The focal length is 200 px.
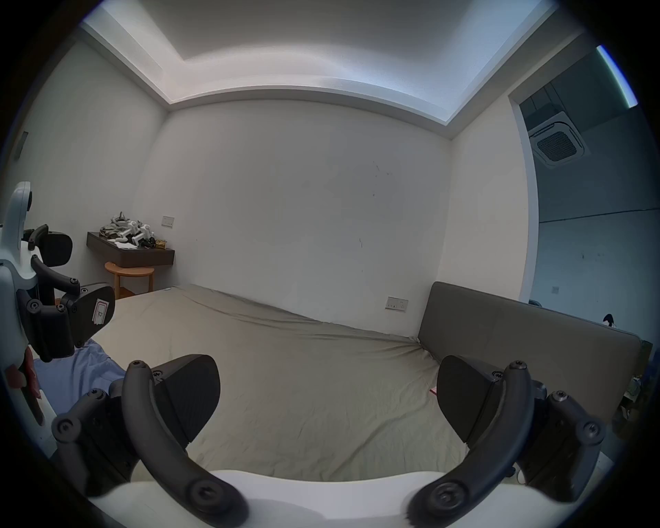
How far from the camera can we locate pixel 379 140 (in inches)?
55.24

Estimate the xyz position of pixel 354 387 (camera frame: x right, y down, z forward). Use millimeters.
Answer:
(103, 519, 716)

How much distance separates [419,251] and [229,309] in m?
1.472

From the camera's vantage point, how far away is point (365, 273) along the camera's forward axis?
4.766 feet

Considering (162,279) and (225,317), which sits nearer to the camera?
(225,317)

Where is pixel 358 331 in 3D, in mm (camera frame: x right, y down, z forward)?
(212, 500, 1397)

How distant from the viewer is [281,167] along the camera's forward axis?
141.5cm

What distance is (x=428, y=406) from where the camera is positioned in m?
0.605

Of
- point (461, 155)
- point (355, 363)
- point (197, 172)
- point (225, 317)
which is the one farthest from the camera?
point (197, 172)

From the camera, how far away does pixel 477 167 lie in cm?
103.8

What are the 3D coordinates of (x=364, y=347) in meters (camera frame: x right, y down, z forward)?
(0.216, 0.521, 1.139)

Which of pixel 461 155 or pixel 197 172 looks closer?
pixel 461 155

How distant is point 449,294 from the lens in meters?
1.140

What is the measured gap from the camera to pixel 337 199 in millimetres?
1429

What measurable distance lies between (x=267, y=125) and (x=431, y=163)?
1.485 metres

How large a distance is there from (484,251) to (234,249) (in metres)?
1.777

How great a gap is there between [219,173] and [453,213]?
2011 mm

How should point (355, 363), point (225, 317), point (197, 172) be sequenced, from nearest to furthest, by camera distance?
point (355, 363), point (225, 317), point (197, 172)

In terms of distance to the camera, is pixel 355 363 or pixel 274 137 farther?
pixel 274 137

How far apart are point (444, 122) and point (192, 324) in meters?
2.405

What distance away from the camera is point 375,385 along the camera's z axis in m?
0.745

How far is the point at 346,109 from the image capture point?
1.384 meters

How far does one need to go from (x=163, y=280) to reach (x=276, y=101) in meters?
2.042
